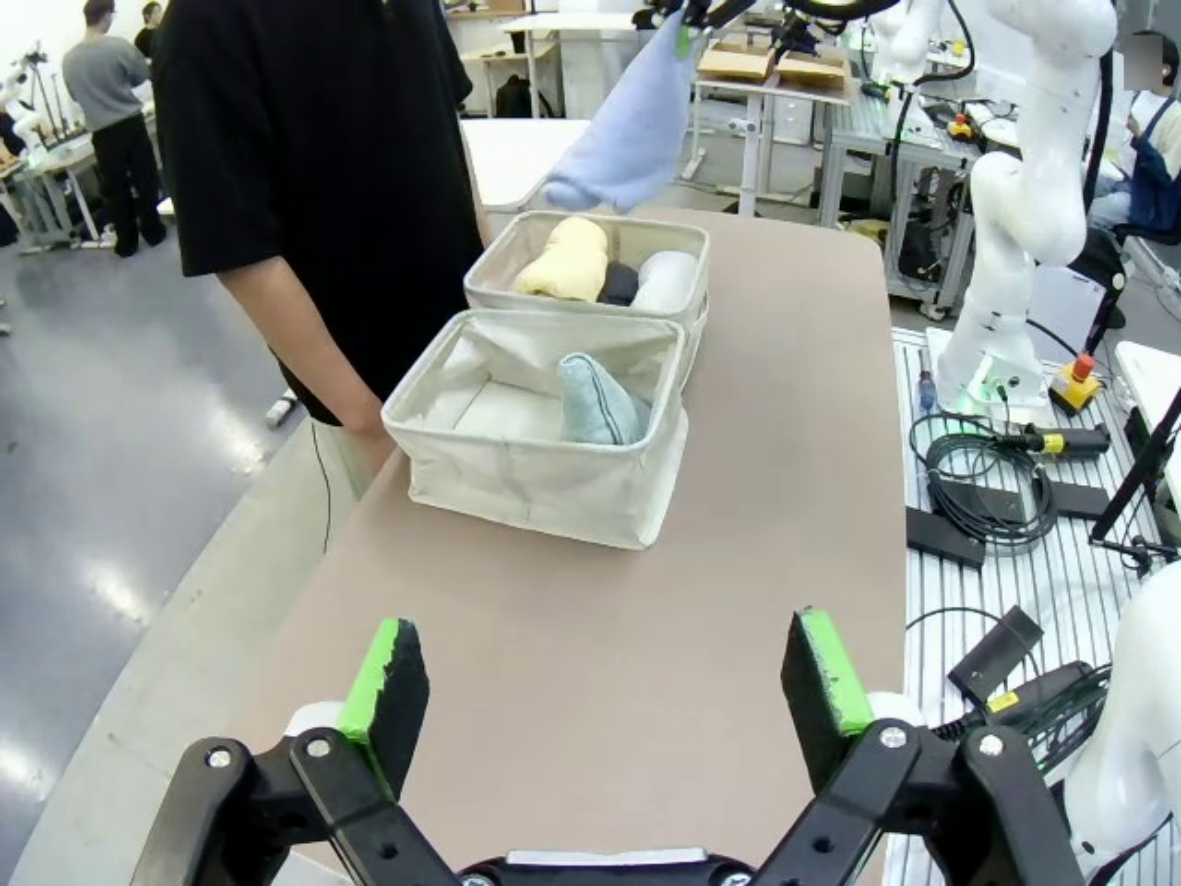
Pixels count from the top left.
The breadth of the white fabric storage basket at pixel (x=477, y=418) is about 323 mm.
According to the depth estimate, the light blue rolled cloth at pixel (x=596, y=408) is 583 mm from the camera.
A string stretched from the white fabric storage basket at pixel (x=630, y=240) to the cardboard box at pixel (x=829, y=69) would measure 1711 mm.
